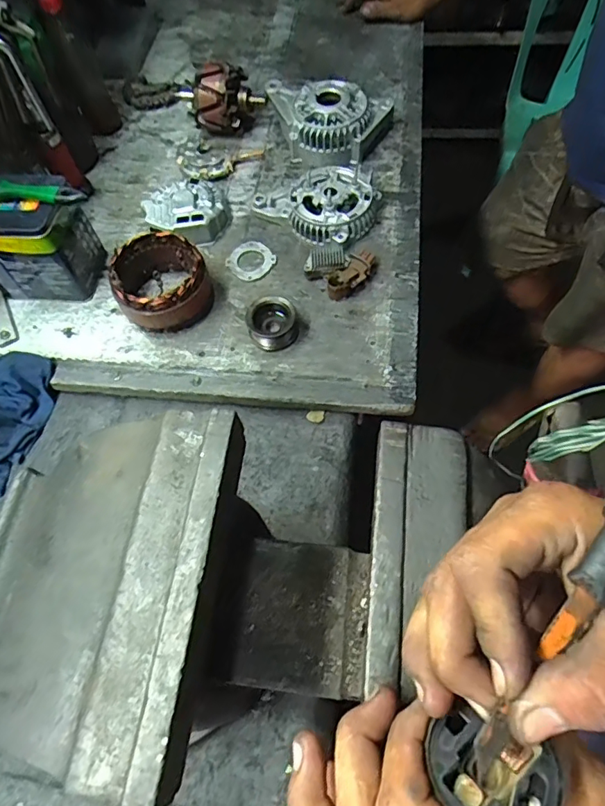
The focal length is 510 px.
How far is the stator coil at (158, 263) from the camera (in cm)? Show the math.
Edge pixels: (108, 280), (211, 280)
Physical size ≈ 12.8 cm
Size in the image = 211 − 108 = 103 px
Distance = focal length × physical size ÷ size in the image = 510 × 12.8 ÷ 103 = 63.4 cm
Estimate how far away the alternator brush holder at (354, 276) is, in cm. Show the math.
Edge pixels: (328, 296), (375, 255)
Physical size ≈ 7.8 cm
Size in the image = √((375 − 328)² + (296 − 255)²) = 62 px
Distance = focal length × physical size ÷ size in the image = 510 × 7.8 ÷ 62 = 64.2 cm
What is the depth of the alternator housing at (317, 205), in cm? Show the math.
Edge pixels: (252, 205), (380, 205)
Physical size ≈ 17.6 cm
Size in the image = 380 − 252 = 128 px
Distance = focal length × physical size ÷ size in the image = 510 × 17.6 ÷ 128 = 70.1 cm
